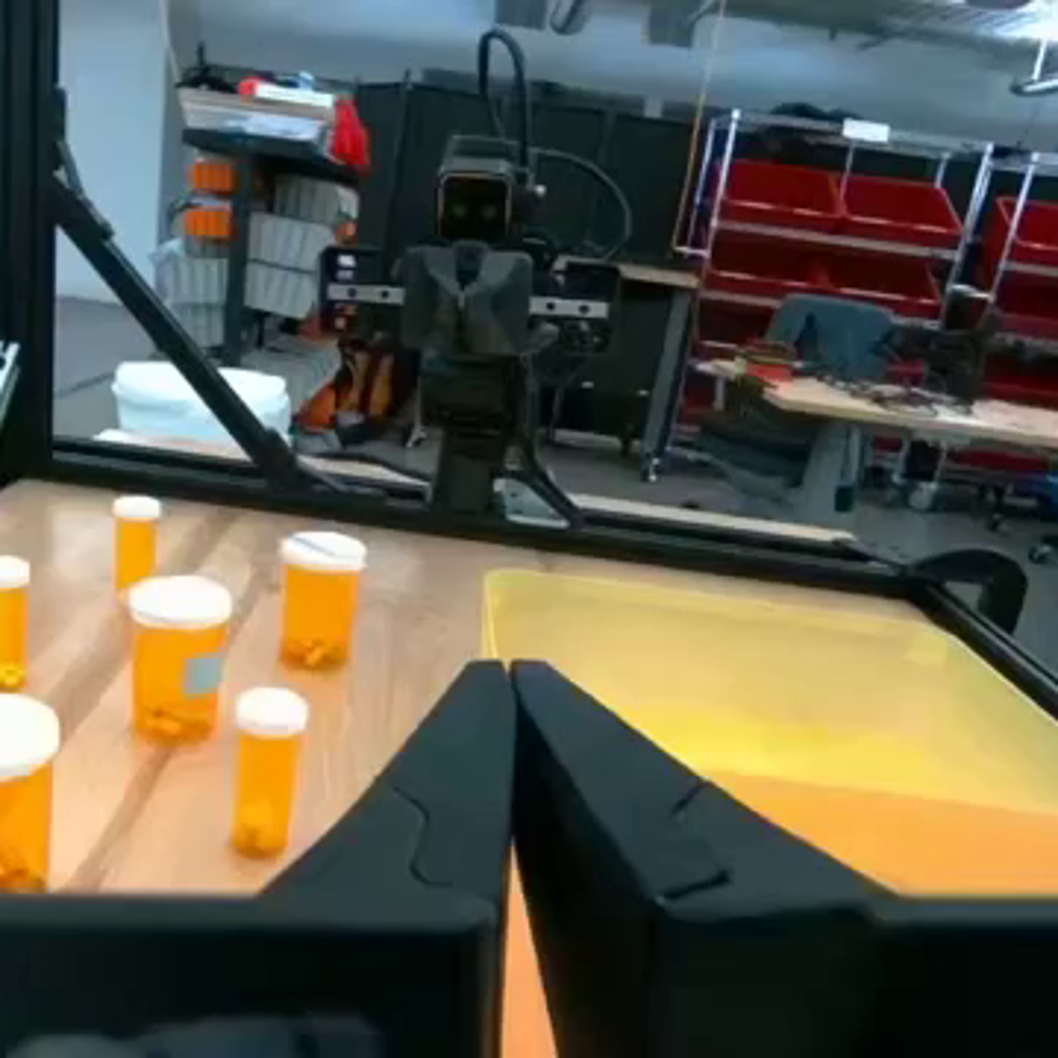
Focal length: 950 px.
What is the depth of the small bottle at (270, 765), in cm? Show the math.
Actual size ~ 6.5 cm
Edge pixels: (268, 854), (272, 689)
Size in pixels = sqrt((272 - 268)**2 + (854 - 689)**2) = 165 px
Distance from the camera = focal length * actual size / size in pixels = 950 * 6.5 / 165 = 37.4 cm
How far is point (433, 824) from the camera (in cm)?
6.7
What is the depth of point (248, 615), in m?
0.578
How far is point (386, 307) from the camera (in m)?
0.586
